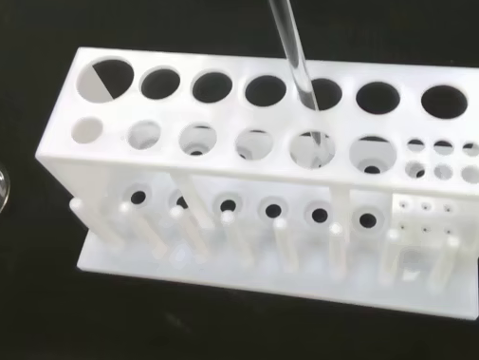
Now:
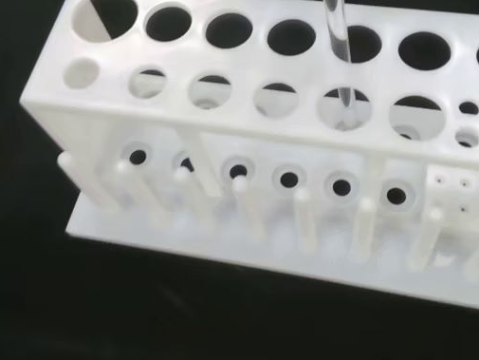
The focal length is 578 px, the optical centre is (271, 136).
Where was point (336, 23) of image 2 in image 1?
[300, 78]
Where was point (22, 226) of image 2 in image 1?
[37, 264]
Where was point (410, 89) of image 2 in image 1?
[366, 131]
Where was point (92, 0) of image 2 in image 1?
[94, 66]
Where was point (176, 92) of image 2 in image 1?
[169, 142]
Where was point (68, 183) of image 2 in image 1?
[78, 224]
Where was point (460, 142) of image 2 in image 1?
[410, 174]
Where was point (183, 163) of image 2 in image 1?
[178, 202]
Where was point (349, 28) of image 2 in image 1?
[313, 82]
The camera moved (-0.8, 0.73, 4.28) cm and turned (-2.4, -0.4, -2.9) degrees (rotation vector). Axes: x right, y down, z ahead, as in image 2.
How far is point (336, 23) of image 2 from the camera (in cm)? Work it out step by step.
Same point in image 1: (300, 78)
Lens distortion: small
Without the rotation = (300, 78) rotated by (2.4, 0.4, 2.9) degrees = (308, 55)
Shift in y = 55 − 23 = 32 px
Pixels from centre = 55 − 136 = -81 px
Depth = (focal length × move down − pixels from centre × move ahead) / shift = (578 × 0.73 − (-81) × 4.28) / 32 = (421.94 − (-346.68)) / 32 = 768.62 / 32 = 24.0 cm
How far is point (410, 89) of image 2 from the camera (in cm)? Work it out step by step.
Same point in image 1: (366, 131)
Lens distortion: small
Without the rotation = (366, 131) rotated by (2.4, 0.4, 2.9) degrees = (371, 112)
Shift in x = 371 − 410 = -39 px
Pixels from centre = 371 − 271 = 100 px
Depth = (focal length × move right − pixels from centre × move ahead) / shift = (578 × (-0.8) − 100 × 4.28) / (-39) = (-462.4 − 428) / (-39) = -890.4 / (-39) = 22.8 cm
